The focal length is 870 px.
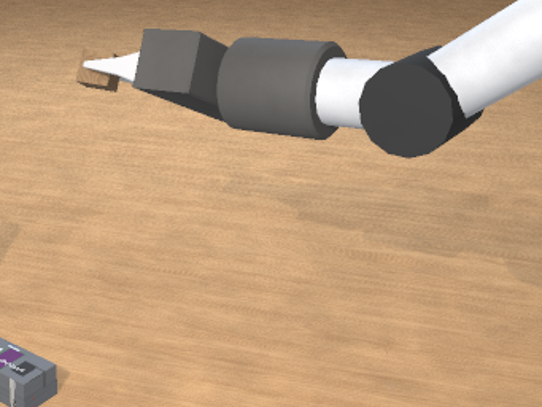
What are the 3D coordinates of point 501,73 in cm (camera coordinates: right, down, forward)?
(14.2, -8.1, 57.2)

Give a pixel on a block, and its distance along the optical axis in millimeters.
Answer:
(96, 75), 751 millimeters

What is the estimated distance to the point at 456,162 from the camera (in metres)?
1.689

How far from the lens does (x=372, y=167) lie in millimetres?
1639

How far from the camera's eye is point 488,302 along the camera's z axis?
1184 millimetres

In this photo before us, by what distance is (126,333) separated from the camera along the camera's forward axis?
1039 mm

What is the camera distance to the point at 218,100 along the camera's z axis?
66.9 centimetres

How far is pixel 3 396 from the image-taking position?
0.883 metres

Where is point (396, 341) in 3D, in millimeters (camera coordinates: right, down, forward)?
(145, 162, 1076)

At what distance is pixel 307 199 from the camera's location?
147.5 centimetres

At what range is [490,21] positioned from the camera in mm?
577
